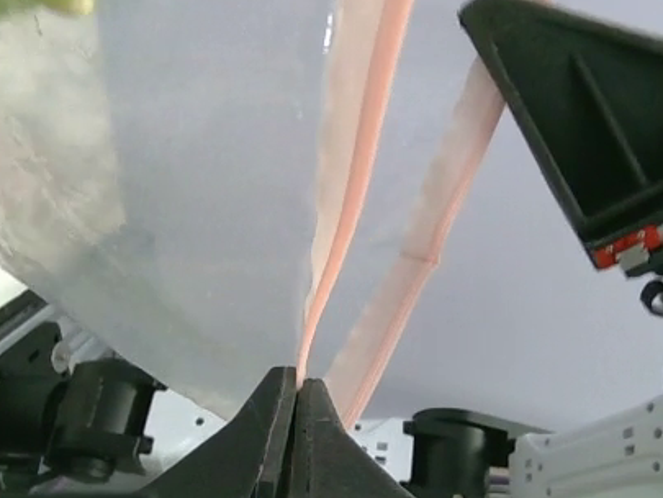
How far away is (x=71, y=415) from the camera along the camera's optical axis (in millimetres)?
448

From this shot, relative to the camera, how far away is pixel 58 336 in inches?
22.81

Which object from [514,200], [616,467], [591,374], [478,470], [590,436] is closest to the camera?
[616,467]

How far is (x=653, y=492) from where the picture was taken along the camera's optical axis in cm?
34.2

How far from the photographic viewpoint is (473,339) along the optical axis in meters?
0.738

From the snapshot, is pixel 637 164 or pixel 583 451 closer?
pixel 637 164

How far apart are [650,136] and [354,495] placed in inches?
6.83

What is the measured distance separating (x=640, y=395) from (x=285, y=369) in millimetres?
710

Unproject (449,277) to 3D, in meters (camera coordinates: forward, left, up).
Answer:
(0.709, -0.130, -0.032)

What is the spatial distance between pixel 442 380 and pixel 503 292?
0.453 ft

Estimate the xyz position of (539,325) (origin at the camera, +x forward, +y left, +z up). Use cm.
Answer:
(71.6, -23.3, -8.6)

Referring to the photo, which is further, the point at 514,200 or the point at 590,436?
the point at 514,200

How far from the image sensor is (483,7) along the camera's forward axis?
8.12 inches

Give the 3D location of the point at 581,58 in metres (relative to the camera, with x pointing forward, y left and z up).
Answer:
(0.206, -0.078, 0.059)

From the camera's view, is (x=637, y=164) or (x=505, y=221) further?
(x=505, y=221)

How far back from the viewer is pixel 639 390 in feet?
2.389

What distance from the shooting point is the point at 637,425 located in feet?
1.173

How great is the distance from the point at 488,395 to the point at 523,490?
330mm

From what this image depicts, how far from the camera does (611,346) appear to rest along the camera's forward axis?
71.0 centimetres

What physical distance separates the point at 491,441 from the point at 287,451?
0.419m

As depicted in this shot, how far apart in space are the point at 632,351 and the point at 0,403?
63.4 cm

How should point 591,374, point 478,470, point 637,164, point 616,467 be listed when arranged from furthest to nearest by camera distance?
point 591,374 → point 478,470 → point 616,467 → point 637,164

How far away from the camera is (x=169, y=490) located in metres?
0.076
